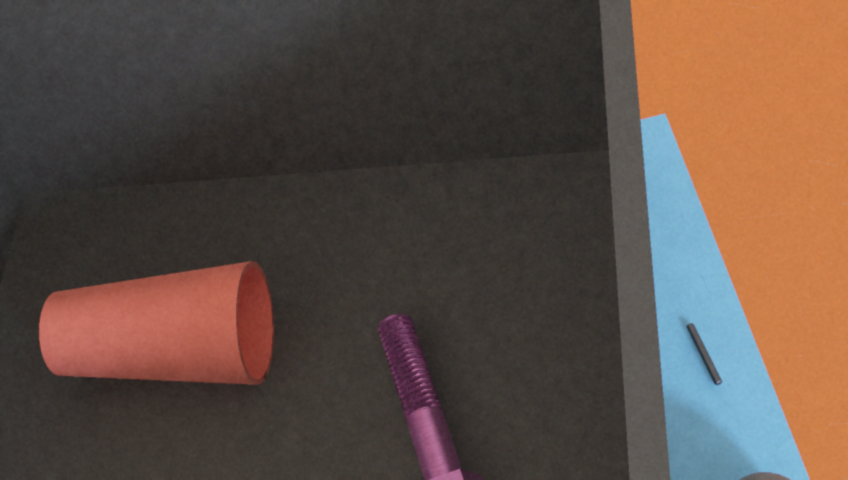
### How much farther off is the surface at (831,455) than the cup at (164,327)?
A. 24.5 inches B. 13.4 inches
A

### Quick check: how far is the bolt at (420,401) from the cup at (164,327)?
A. 5.5 inches B. 9.5 inches C. 16.4 inches
A

### Depth of the surface at (278,37) from the viewer?
A. 69.9 inches B. 117.0 inches C. 41.8 inches D. 25.0 inches
D

